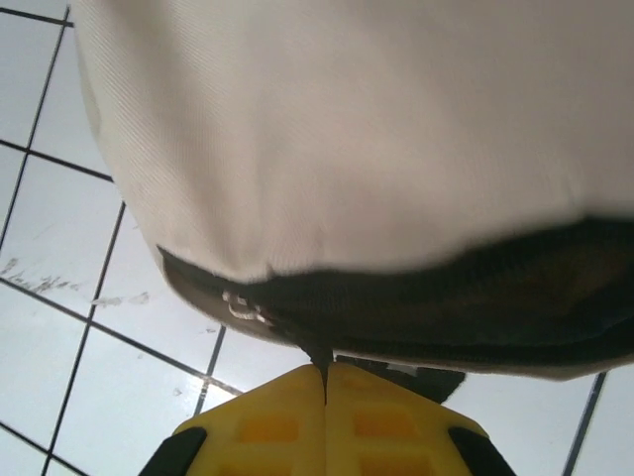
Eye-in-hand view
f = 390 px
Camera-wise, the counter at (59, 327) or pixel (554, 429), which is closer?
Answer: pixel (554, 429)
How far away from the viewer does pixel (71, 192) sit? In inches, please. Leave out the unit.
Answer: 11.1
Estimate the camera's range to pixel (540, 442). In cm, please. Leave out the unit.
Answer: 19.5
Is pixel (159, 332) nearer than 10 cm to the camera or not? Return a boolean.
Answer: false
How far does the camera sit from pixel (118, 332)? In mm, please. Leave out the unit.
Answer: 265
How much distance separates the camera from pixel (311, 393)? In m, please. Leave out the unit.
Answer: 0.075
